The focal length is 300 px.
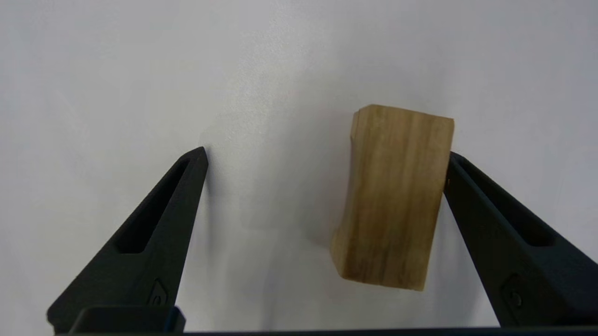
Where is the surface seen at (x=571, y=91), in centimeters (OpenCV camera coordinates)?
(10.9, -3.3, 12.2)

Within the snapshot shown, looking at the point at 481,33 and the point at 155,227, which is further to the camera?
the point at 481,33

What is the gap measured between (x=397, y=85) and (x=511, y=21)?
2.05 inches

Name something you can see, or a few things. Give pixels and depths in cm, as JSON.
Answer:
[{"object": "arch block", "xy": [395, 196], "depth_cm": 9.8}]

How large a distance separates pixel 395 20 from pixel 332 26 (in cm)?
2.5

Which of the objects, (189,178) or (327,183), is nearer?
(189,178)

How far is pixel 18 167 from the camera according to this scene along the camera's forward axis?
0.112 meters

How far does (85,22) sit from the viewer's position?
0.357 feet

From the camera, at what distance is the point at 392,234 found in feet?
0.326

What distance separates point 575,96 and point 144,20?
17.2 cm

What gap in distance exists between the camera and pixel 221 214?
0.117 meters

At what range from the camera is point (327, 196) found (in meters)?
0.120

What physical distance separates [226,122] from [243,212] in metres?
0.035

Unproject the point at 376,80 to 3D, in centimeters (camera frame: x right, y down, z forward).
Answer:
(2.8, -3.6, 11.7)

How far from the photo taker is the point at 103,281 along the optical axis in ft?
0.212

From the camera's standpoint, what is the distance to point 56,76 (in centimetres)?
11.0

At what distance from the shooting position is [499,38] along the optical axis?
0.118 metres
